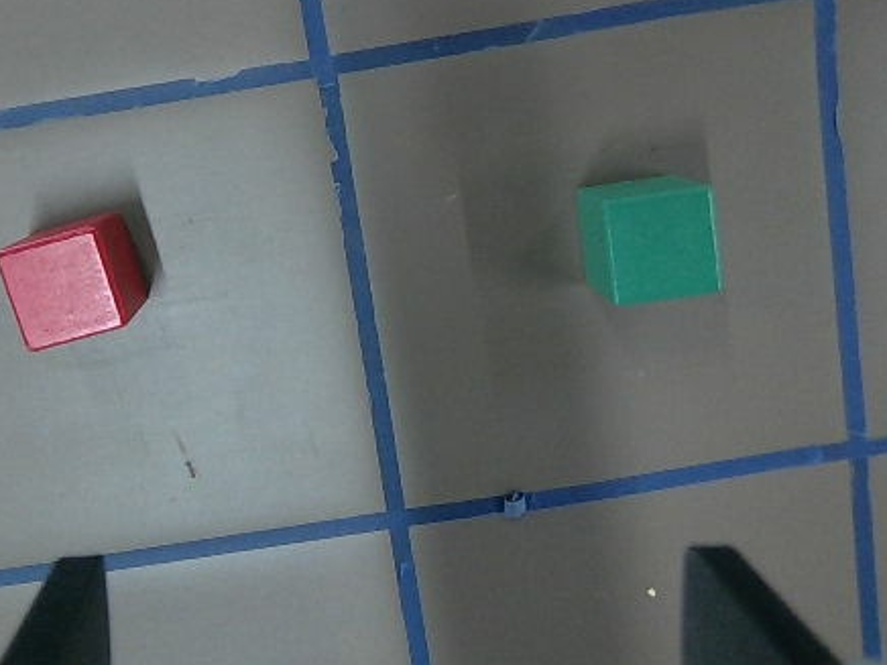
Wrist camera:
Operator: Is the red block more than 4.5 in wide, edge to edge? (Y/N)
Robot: N
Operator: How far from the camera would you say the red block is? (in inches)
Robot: 17
